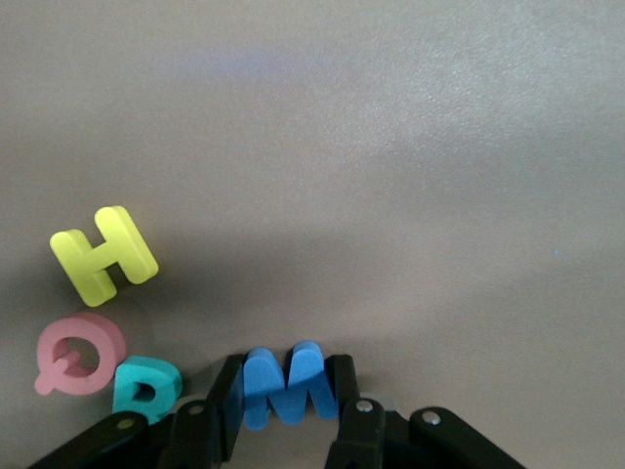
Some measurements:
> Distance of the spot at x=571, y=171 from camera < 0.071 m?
no
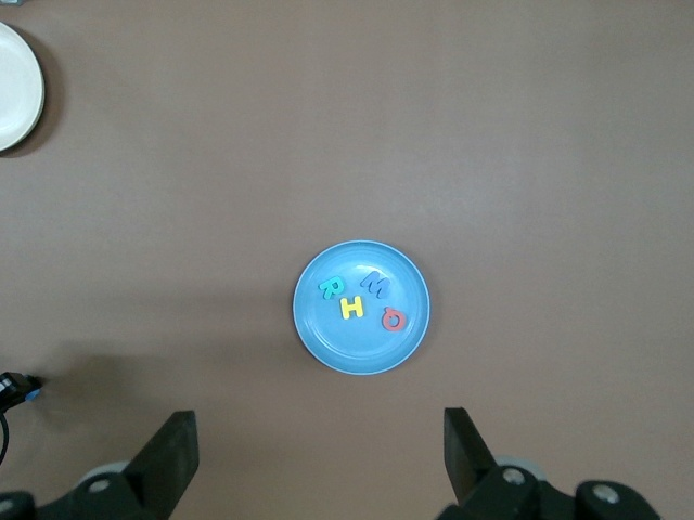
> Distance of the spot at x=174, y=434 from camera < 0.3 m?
yes
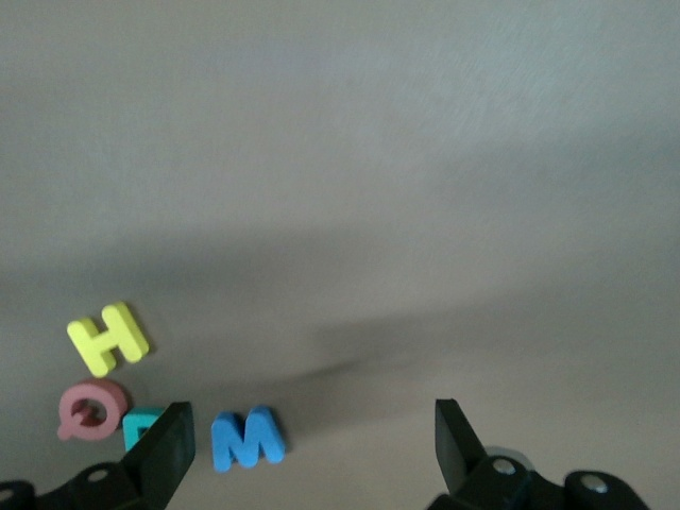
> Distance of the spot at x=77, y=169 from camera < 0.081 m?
no
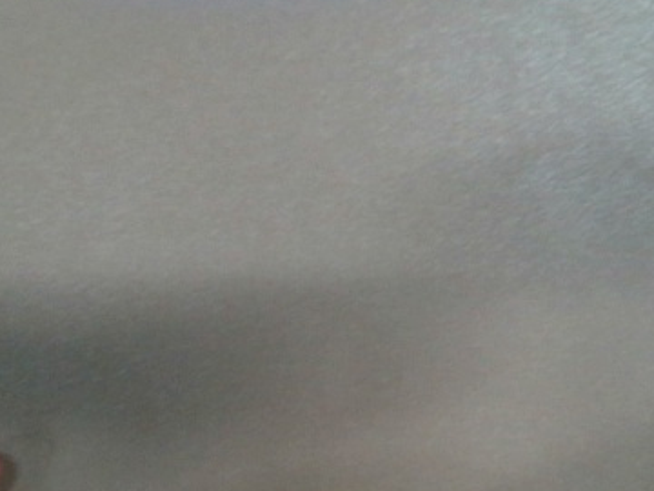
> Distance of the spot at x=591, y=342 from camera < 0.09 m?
no
